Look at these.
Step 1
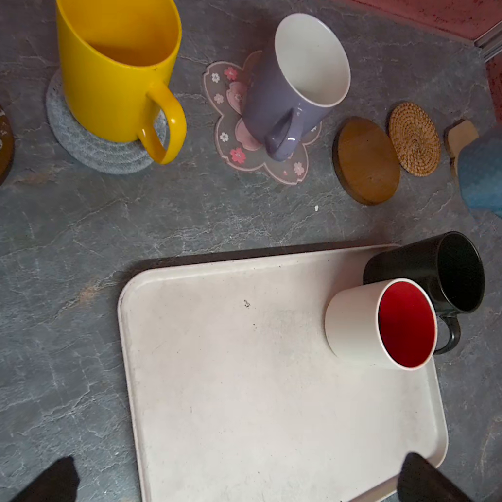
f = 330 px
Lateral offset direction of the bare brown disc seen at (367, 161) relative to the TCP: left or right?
right
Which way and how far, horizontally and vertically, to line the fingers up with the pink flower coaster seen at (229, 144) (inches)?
0.3 left, 2.2 up
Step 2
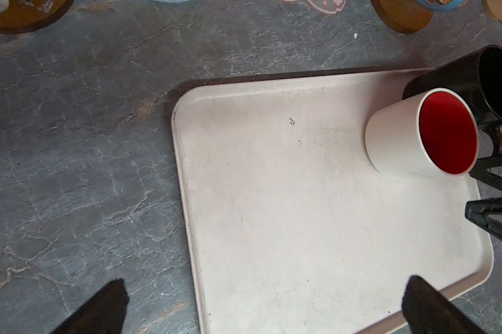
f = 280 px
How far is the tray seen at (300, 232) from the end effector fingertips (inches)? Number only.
8.3
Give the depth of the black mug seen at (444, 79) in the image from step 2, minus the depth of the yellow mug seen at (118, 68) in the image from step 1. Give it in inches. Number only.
4.4
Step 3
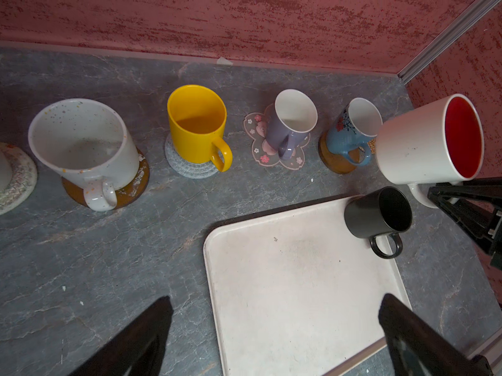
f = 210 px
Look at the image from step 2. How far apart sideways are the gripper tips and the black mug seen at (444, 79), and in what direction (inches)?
8.1 right
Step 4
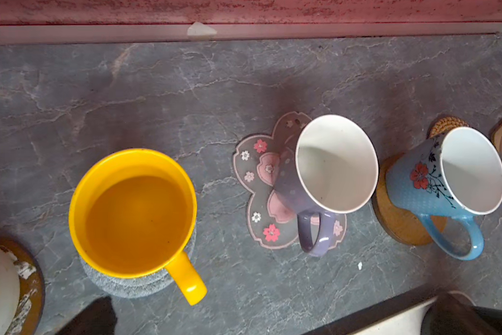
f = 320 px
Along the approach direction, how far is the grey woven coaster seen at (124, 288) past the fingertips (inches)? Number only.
5.3
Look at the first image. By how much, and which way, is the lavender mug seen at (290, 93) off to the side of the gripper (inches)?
1.9 right
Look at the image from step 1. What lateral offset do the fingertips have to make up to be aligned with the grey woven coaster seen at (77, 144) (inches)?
5.6 left
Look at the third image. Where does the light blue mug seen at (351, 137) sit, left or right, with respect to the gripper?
right
